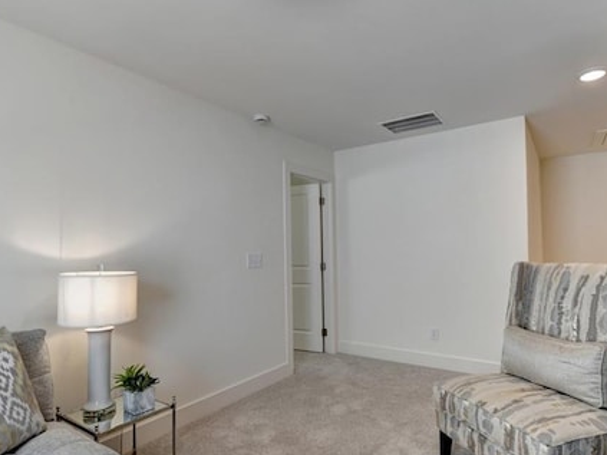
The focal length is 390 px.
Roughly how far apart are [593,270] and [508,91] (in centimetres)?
147

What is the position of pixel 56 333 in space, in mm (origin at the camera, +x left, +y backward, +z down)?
(1263, -2100, 552)

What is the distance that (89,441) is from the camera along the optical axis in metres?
1.35

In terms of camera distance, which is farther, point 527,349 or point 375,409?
point 375,409

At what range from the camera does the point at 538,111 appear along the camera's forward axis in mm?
3122

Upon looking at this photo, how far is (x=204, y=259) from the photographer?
9.48 feet

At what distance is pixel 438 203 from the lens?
3699mm

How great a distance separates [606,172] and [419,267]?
2.70 meters

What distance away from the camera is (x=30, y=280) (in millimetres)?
2011

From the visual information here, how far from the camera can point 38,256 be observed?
2044 millimetres

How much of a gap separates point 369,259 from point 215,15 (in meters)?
2.82

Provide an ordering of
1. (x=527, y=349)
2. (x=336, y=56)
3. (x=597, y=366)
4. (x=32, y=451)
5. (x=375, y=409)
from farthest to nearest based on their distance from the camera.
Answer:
(x=375, y=409), (x=336, y=56), (x=527, y=349), (x=597, y=366), (x=32, y=451)

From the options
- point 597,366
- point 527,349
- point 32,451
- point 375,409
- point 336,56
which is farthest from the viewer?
point 375,409

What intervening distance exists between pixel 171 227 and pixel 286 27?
1.43 meters

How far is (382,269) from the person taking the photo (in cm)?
405

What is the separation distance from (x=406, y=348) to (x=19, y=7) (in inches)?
147

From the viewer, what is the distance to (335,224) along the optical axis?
4342 mm

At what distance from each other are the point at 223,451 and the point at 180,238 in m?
1.35

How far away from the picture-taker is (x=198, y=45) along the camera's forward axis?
219cm

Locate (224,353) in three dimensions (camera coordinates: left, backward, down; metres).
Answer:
(0.59, -2.98, 0.96)

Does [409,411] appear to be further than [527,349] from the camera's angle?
Yes

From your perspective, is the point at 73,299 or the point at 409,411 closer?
the point at 73,299

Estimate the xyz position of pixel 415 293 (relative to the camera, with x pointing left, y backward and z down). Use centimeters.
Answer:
(-112, -383, 66)
